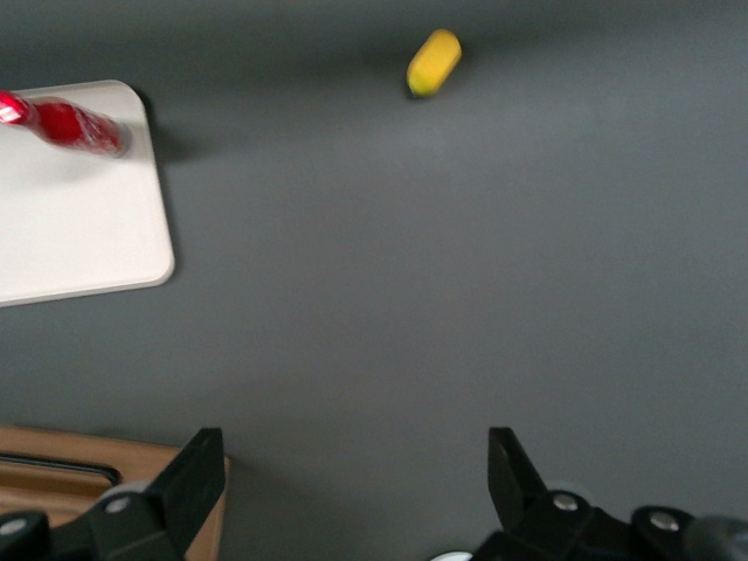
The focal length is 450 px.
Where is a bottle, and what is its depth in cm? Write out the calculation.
Pixel: (55, 119)
Endpoints: (54, 144), (70, 103)
Size in the image = sqrt((70 - 54)^2 + (144 - 103)^2) = 44 px
True size ≈ 4.6 cm
Depth = focal length * true size / size in the image = 450 * 4.6 / 44 = 47.0 cm
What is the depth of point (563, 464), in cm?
70.3
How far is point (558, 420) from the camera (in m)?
0.692
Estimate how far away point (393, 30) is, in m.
0.596
